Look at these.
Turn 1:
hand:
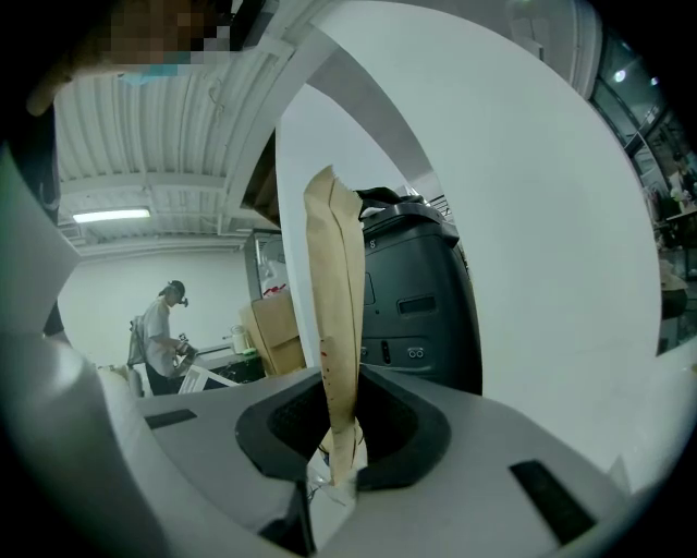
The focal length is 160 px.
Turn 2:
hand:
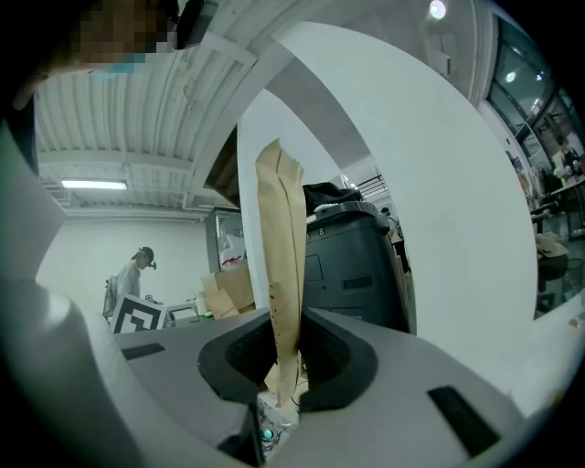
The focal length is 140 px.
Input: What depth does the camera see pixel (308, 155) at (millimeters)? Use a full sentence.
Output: Looking through the camera, pixel (308, 155) is about 1898mm away.
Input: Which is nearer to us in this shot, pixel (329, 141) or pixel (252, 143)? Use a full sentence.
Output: Of pixel (252, 143) and pixel (329, 141), the one nearer the lens is pixel (252, 143).
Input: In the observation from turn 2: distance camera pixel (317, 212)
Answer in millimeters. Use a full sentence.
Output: From the lens, pixel (317, 212) is about 545mm away.
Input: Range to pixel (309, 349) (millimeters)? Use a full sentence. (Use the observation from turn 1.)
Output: Pixel (309, 349) sits 798mm from the camera.
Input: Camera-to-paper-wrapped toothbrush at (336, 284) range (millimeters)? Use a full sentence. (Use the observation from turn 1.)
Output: The paper-wrapped toothbrush at (336, 284) has a depth from the camera of 79mm.
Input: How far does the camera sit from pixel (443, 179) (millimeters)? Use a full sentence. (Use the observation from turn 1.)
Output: Relative to the camera, pixel (443, 179) sits at a depth of 139mm.
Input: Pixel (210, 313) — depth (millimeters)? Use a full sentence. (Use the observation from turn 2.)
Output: The scene depth at pixel (210, 313) is 836mm.
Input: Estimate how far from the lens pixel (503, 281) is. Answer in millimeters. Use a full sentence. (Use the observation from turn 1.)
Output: Measured from the camera, pixel (503, 281) is 111mm away.
